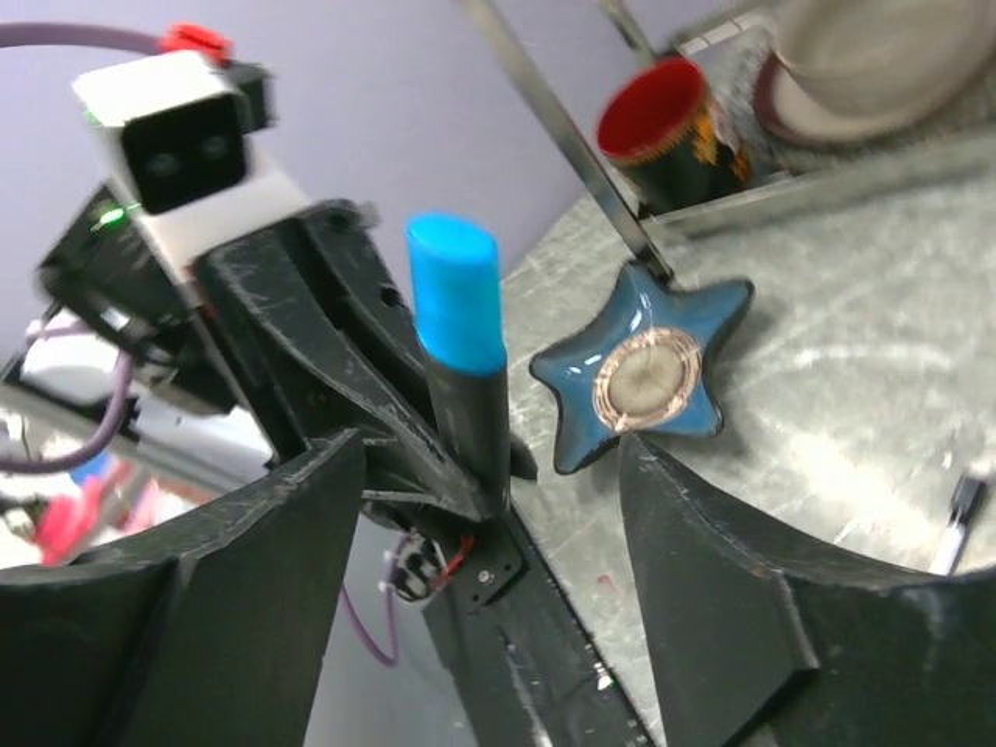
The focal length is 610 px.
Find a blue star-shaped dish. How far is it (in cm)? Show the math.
Position in the image: (631, 372)
Opposite edges: (543, 383), (731, 332)
Apparent size = √((731 − 543)² + (383 − 332)²) = 195 px
Real size ≈ 17.3 cm
Distance = focal length × real size / apparent size = 610 × 17.3 / 195 = 54.1 cm
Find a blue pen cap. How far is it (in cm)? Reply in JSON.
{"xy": [452, 252], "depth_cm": 13.4}
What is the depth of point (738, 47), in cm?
65.1
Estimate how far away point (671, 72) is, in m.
0.536
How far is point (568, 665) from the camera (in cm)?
45.4
